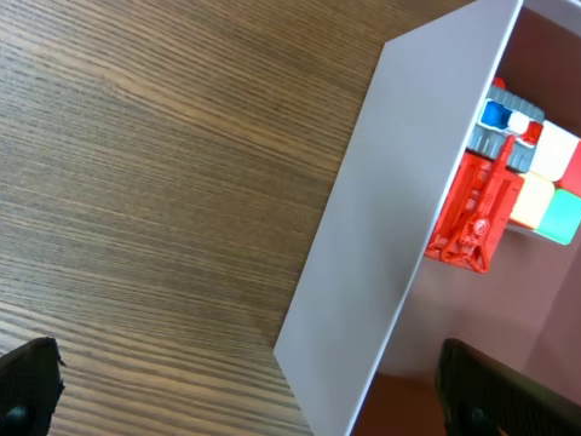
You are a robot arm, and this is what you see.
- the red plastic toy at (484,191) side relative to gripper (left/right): Right
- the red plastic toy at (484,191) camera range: 6 inches
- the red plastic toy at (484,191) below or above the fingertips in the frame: Above
